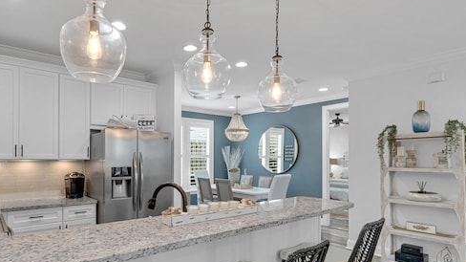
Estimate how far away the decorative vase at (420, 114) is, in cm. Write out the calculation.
Edge pixels: (421, 100), (421, 133)
Actual size ~ 37.8 cm
Apparent size = 133 - 100 = 33 px
Focal length ~ 300 px
Distance from the camera = focal length * actual size / apparent size = 300 * 37.8 / 33 = 343.6 cm
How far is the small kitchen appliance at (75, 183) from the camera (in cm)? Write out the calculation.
Edge pixels: (74, 171), (74, 198)
Actual size ~ 31.6 cm
Apparent size = 198 - 171 = 27 px
Distance from the camera = focal length * actual size / apparent size = 300 * 31.6 / 27 = 351.1 cm
